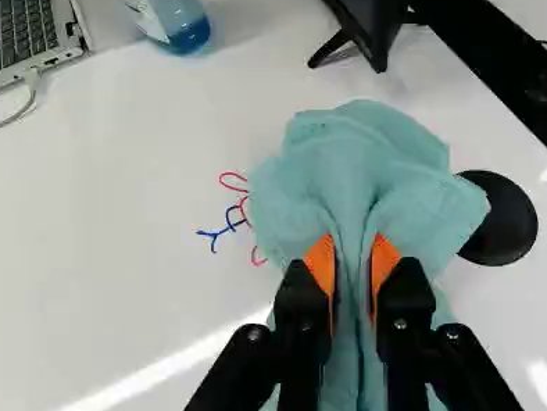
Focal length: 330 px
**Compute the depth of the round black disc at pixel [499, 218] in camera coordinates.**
25 cm

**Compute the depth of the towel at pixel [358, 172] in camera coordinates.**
17 cm

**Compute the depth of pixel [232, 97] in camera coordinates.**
37 cm

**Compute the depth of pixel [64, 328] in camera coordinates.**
30 cm

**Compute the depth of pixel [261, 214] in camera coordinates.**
20 cm

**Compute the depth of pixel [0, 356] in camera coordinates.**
31 cm

